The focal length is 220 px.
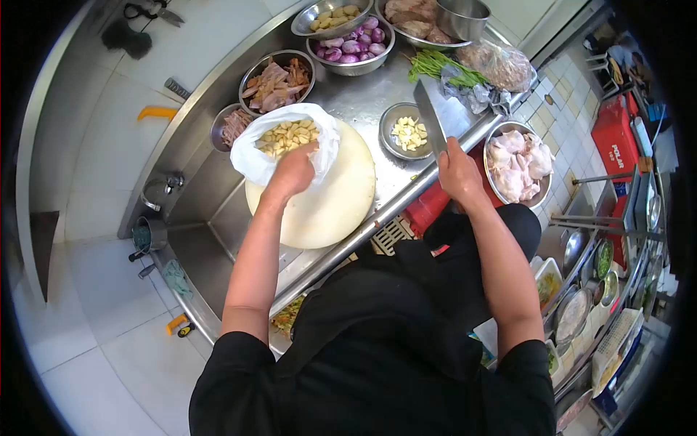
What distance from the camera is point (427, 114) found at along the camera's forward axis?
1.414 ft

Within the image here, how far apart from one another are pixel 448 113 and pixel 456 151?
1.110 ft

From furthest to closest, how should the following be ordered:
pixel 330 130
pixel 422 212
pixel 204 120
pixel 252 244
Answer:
pixel 422 212, pixel 204 120, pixel 330 130, pixel 252 244

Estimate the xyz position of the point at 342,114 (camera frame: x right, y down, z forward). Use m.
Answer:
(-0.011, -0.332, 0.623)

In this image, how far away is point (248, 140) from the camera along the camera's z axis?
457mm

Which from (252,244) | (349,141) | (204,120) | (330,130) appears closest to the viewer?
(252,244)

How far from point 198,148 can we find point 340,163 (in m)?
0.590

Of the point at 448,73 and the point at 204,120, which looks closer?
the point at 448,73

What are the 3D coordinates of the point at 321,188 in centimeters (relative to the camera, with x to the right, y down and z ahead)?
(-6.3, -8.9, 56.5)

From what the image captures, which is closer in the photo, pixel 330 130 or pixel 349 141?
pixel 330 130

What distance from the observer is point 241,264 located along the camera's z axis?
0.359 m

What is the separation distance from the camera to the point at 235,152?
454 mm

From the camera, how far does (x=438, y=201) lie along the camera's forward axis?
0.931m

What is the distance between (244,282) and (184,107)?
1.952ft

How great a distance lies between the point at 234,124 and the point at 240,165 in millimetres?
282

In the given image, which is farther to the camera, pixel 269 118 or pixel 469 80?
pixel 469 80

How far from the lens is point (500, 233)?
296mm

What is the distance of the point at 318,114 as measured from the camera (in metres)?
0.413

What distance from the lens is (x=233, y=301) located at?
1.154 feet

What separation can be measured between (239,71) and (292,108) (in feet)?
1.251

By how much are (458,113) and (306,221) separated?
1.900 ft

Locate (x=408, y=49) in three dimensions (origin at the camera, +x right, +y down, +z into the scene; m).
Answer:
(0.216, -0.609, 0.579)

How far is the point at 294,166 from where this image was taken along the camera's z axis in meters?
0.393
